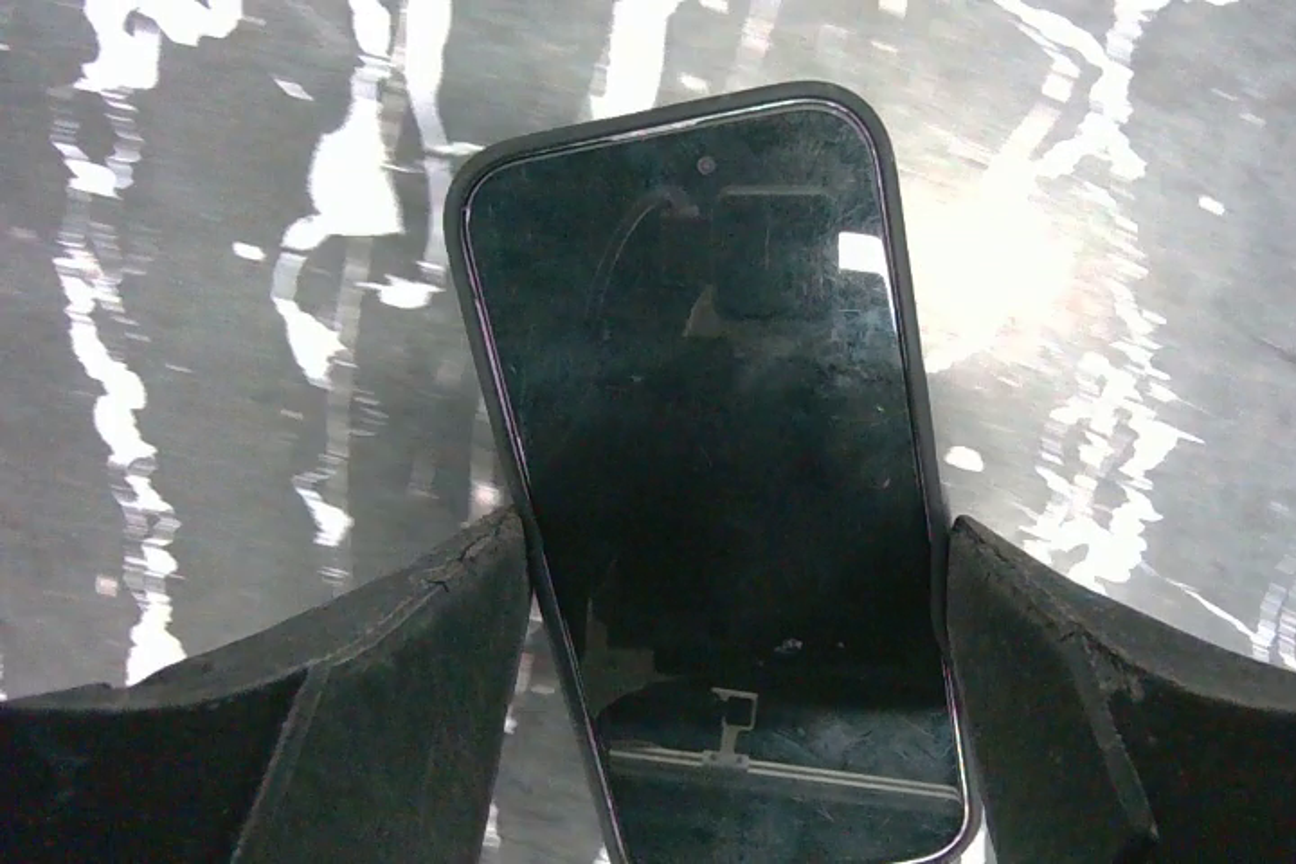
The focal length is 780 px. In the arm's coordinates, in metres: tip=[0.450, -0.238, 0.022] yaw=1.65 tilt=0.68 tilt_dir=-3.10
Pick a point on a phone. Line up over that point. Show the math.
Phone: at (675, 234)
Spot straight below the gripper: (736, 531)
Offset right in the image ≈ -0.010 m
Offset up in the image ≈ 0.054 m
Image right, in the arm's axes = (cos(yaw), sin(yaw)) = (cos(1.65), sin(1.65)) = (-0.079, 0.997)
Image up, in the arm's axes = (-sin(yaw), cos(yaw)) = (-0.997, -0.079)
Move = offset right × image right + offset up × image up = -0.010 × (-0.079, 0.997) + 0.054 × (-0.997, -0.079) = (-0.053, -0.014) m
New position = tip + move = (0.450, -0.238) + (-0.053, -0.014) = (0.397, -0.252) m
Distance to move = √((-0.053)² + (-0.014)²) = 0.055 m
Lined up before moving (within 0.02 m)? 0.055 ≥ 0.02, so no
